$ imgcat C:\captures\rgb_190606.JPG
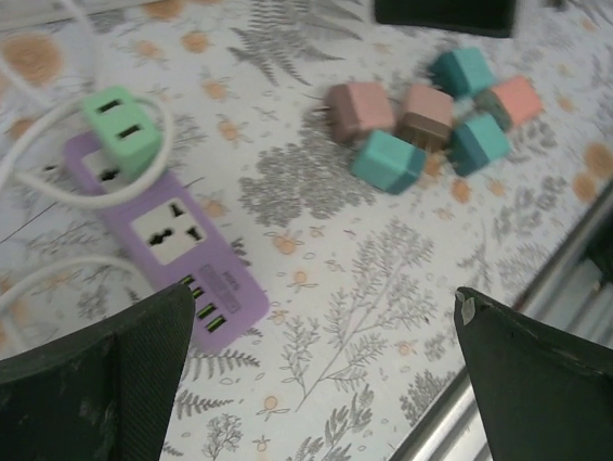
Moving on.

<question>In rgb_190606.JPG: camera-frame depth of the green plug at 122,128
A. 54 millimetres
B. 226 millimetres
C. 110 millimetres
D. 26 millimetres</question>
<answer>B</answer>
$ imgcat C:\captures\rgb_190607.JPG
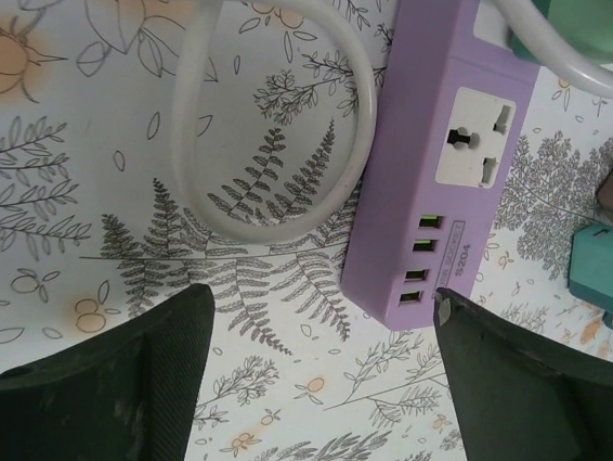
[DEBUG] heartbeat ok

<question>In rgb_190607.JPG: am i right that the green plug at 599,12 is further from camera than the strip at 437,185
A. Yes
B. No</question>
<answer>B</answer>
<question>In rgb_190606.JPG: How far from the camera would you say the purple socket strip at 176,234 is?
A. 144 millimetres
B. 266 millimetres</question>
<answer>B</answer>
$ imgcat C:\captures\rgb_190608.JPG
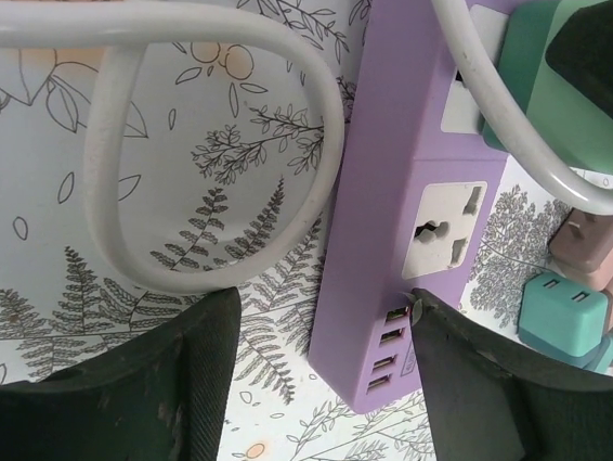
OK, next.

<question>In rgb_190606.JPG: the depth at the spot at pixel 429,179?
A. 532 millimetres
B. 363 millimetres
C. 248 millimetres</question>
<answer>B</answer>
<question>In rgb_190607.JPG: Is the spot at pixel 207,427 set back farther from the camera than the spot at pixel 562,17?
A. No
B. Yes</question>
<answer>B</answer>
